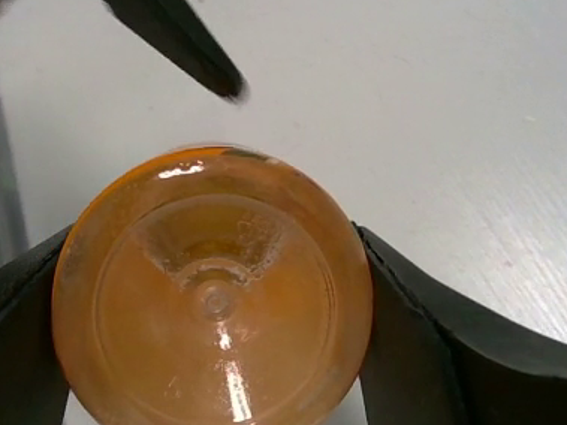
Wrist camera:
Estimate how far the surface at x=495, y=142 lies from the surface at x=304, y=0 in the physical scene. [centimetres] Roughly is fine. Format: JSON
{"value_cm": 19}
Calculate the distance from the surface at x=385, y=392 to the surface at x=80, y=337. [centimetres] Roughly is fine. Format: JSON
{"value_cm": 6}
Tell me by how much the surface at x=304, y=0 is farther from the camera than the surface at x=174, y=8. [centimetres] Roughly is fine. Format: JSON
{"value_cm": 29}
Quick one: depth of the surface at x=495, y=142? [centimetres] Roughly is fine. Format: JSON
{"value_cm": 36}
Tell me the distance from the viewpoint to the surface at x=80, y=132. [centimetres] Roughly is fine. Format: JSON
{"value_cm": 47}
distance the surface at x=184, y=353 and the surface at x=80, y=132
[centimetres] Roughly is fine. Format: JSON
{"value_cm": 40}
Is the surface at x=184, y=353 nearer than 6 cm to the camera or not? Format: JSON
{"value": false}
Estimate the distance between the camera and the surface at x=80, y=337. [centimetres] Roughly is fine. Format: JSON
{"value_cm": 11}
